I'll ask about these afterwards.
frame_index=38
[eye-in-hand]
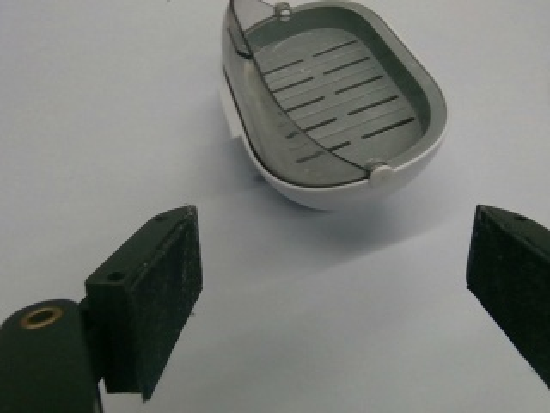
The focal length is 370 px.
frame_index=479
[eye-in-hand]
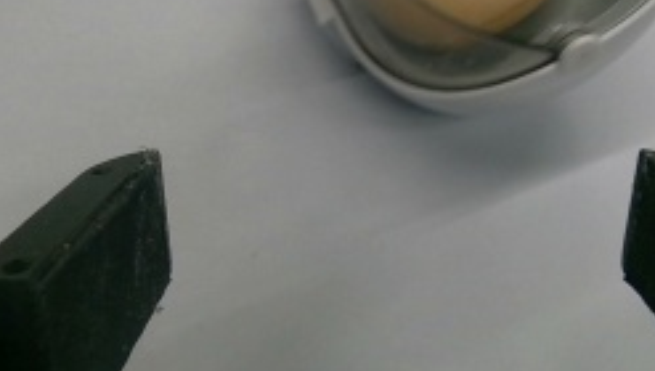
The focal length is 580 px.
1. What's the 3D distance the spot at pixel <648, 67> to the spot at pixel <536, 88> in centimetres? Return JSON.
{"value_cm": 7.2}
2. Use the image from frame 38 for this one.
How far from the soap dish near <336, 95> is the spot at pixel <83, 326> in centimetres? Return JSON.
{"value_cm": 15.5}
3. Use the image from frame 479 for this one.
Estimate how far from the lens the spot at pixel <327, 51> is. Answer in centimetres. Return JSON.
{"value_cm": 17.7}
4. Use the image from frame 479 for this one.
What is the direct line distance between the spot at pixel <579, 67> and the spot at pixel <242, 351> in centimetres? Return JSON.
{"value_cm": 10.0}
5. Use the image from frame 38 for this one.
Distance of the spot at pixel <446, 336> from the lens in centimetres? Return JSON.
{"value_cm": 14.9}
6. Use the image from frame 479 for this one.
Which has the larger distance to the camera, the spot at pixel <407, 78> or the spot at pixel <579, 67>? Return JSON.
{"value": "spot at pixel <407, 78>"}
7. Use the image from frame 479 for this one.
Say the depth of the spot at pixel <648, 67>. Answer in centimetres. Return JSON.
{"value_cm": 17.9}
